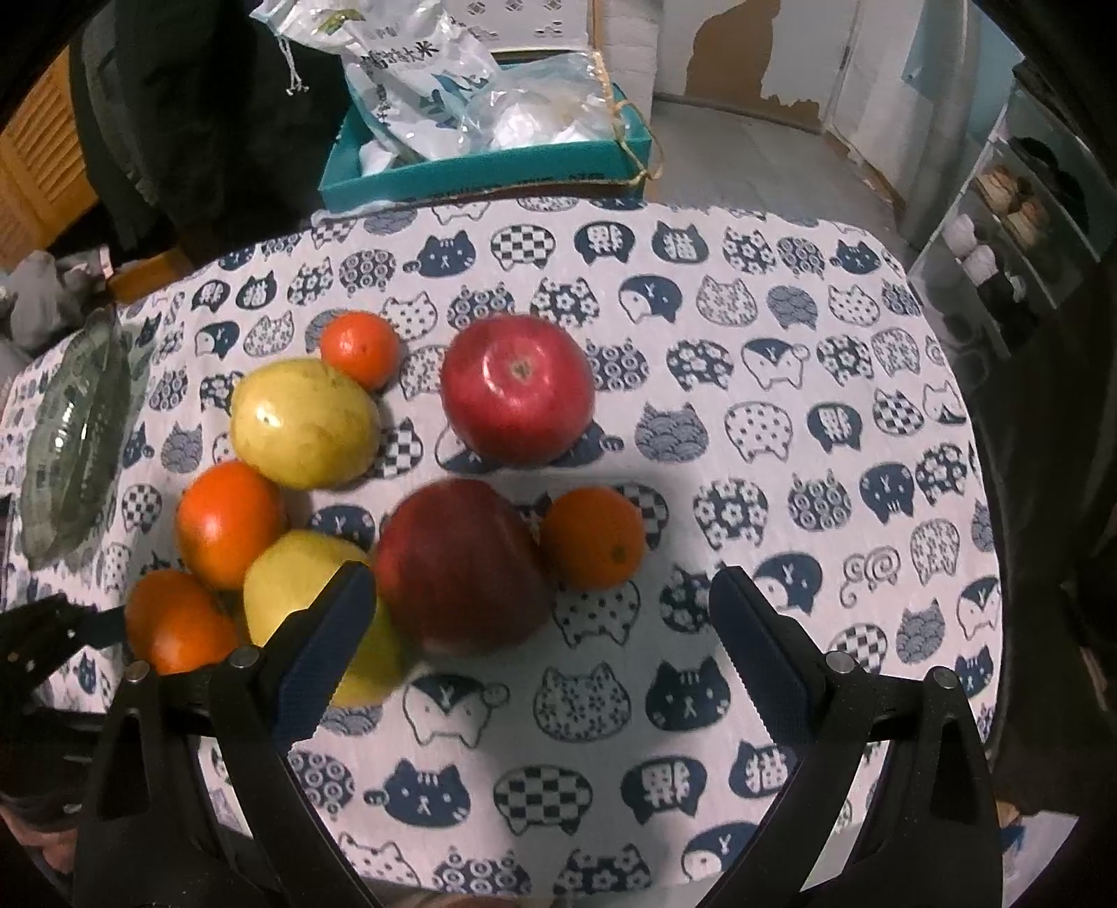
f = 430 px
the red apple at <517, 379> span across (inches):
3
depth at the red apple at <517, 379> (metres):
0.18
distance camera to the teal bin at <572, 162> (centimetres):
36
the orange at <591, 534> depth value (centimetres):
17
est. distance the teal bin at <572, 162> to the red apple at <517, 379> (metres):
0.32
